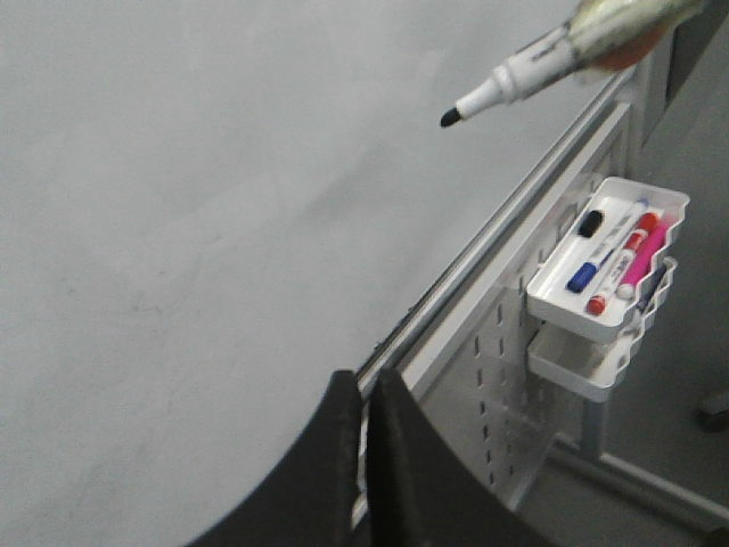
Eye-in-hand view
range to the whiteboard at (205, 205) (mm):
189
depth of the point at (280, 188) (mm):
215
depth at the white tray at (655, 205) (mm):
582
measured depth of the point at (523, 205) (mm):
439
the point at (186, 33) depth estimate (mm):
170
3D distance between the point at (280, 188) and the white tray at (655, 205) (mm):
494
the point at (486, 132) distance from lens (mm):
344
